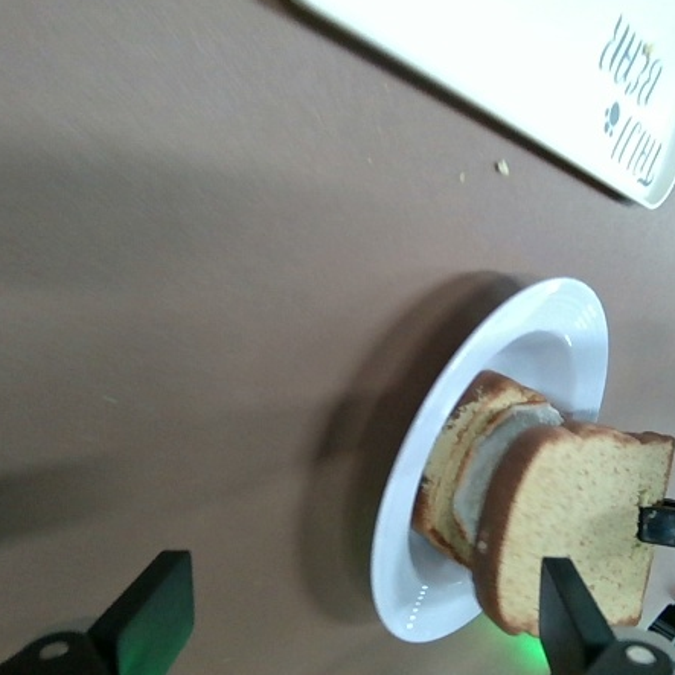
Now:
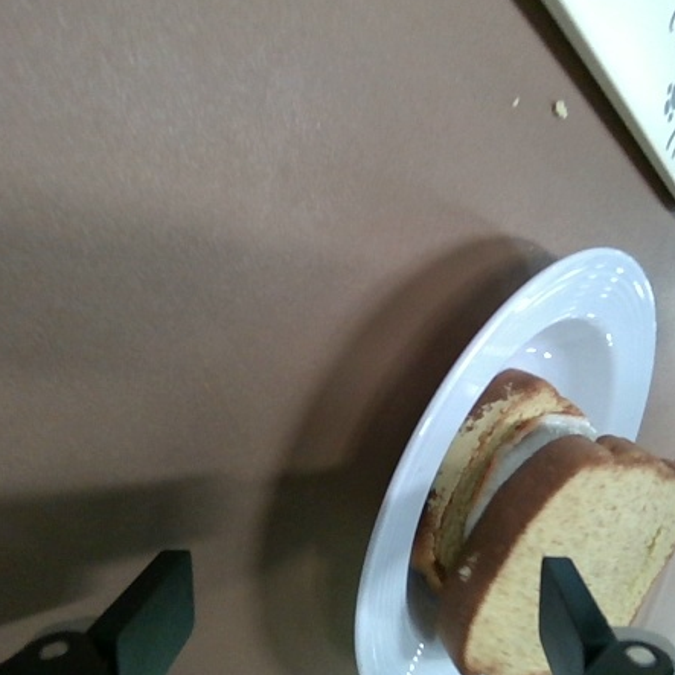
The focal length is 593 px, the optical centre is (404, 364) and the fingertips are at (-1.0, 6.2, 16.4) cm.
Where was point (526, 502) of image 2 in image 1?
[509, 478]
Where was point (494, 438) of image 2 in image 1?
[470, 432]
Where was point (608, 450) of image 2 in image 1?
[566, 428]
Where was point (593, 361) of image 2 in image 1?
[555, 357]
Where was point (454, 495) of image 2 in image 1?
[441, 479]
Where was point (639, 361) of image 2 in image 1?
[595, 354]
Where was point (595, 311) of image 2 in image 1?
[551, 324]
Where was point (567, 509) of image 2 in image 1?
[544, 478]
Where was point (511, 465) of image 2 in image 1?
[486, 451]
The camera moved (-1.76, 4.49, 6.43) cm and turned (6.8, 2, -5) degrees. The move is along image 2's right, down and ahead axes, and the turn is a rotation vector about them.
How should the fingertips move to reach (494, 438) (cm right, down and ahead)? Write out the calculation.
Match in image 1: (470, 432)
Lens distortion: small
Without the rotation = (470, 432) rotated by (-6.8, -2, 5) degrees = (441, 509)
Parallax in y = 509 - 438 = 71 px
Pixels from centre = 509 - 364 = 145 px
Depth = (focal length × move down - pixels from centre × move ahead) / parallax = (593 × 4.49 - 145 × 6.43) / 71 = (2662.57 - 932.35) / 71 = 1730.22 / 71 = 24.4 cm
Right of the camera = (x - centre x) × depth / focal length = (494 - 404) × 24.4 / 593 = 3.7 cm
Down from the camera = (y - centre y) × depth / focal length = (438 - 364) × 24.4 / 593 = 3.0 cm
From the fingertips = (right, down, depth) - fingertips = (3.7, 3.0, 24.4) - (-1.0, 6.2, 16.4) = (4.7, -3.2, 8.0) cm
Is that point where the fingertips would close? no
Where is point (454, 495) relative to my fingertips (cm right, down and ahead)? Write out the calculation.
Match in image 1: (441, 479)
Lens distortion: small
Without the rotation = (441, 479) rotated by (-6.8, -2, 5) degrees = (407, 556)
Parallax in y = 556 - 495 = 61 px
Pixels from centre = 556 - 364 = 192 px
Depth = (focal length × move down - pixels from centre × move ahead) / parallax = (593 × 4.49 - 192 × 6.43) / 61 = (2662.57 - 1234.56) / 61 = 1428.01 / 61 = 23.4 cm
Right of the camera = (x - centre x) × depth / focal length = (454 - 404) × 23.4 / 593 = 2.0 cm
Down from the camera = (y - centre y) × depth / focal length = (495 - 364) × 23.4 / 593 = 5.2 cm
From the fingertips = (right, down, depth) - fingertips = (2.0, 5.2, 23.4) - (-1.0, 6.2, 16.4) = (3.0, -1.0, 7.0) cm
Is that point where the fingertips would close? no
